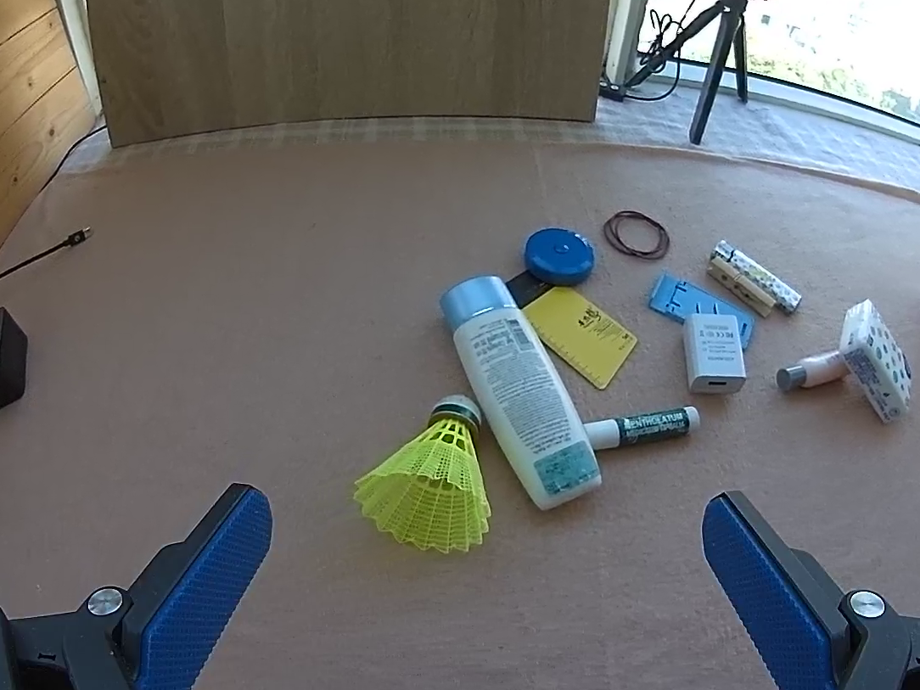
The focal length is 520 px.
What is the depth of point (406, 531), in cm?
23.8
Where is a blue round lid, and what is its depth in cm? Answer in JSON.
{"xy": [558, 256], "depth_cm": 35.9}
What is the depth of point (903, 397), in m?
0.281
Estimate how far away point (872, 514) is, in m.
0.257
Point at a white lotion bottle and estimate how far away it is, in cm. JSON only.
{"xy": [516, 383], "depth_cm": 27.7}
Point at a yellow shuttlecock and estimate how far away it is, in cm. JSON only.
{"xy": [426, 497], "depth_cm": 22.0}
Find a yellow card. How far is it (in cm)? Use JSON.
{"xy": [581, 333], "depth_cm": 33.5}
